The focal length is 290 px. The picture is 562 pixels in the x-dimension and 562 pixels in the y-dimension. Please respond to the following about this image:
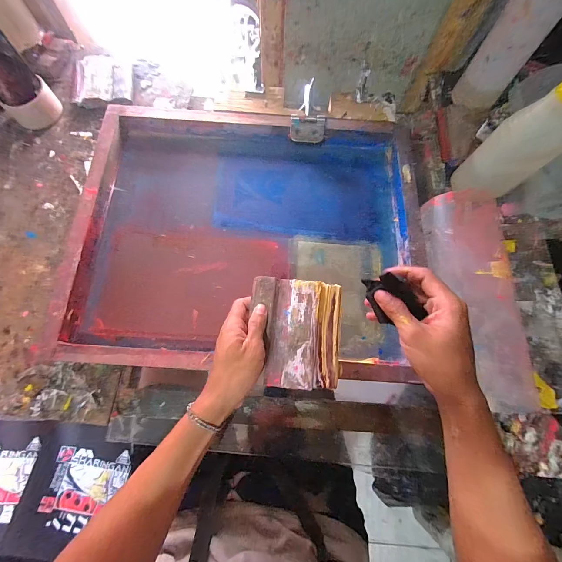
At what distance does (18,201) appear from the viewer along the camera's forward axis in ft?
1.611

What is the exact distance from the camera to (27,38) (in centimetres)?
56.6

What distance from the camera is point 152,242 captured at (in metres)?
0.477

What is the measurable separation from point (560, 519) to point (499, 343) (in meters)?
0.510

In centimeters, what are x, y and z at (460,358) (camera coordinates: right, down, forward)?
(16.9, 7.3, 27.1)

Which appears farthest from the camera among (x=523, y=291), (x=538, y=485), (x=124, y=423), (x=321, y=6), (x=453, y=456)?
(x=538, y=485)

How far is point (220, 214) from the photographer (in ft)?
1.642

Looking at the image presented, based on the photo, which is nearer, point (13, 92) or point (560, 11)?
point (560, 11)

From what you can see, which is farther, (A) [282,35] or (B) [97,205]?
(A) [282,35]

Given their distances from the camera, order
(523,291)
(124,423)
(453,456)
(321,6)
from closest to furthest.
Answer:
1. (453,456)
2. (124,423)
3. (523,291)
4. (321,6)

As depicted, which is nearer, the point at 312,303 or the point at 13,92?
the point at 312,303

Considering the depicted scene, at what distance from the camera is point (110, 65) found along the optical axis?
1.894ft

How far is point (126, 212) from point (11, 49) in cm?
32.1

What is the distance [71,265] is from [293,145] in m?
0.422

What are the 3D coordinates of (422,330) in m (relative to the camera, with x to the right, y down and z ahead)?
(0.138, 0.048, 0.281)

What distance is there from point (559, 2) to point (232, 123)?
0.520 m

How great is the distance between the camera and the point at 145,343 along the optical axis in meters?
0.431

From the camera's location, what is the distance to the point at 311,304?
13.95 inches

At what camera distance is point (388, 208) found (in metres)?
0.514

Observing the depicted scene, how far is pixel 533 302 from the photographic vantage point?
0.471m

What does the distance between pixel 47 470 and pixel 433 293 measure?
1.284 m

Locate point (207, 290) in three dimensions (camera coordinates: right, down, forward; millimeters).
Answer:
(-116, 15, 458)

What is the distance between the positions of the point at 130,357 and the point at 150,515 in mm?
185
